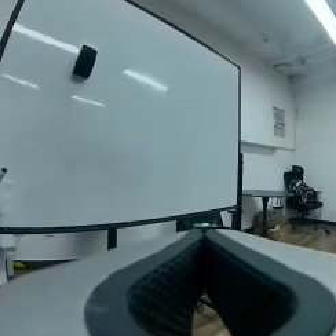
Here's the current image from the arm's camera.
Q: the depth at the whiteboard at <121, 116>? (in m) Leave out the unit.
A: 0.77
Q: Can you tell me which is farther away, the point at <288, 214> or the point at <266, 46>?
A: point at <288, 214>
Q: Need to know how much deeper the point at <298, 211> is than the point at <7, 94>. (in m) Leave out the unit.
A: 2.93
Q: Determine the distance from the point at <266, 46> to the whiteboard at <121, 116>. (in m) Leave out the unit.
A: 3.44
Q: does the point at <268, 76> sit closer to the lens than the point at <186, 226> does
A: nope
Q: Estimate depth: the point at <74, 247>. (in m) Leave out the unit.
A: 2.02
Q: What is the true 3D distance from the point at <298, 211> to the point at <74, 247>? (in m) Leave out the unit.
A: 3.60
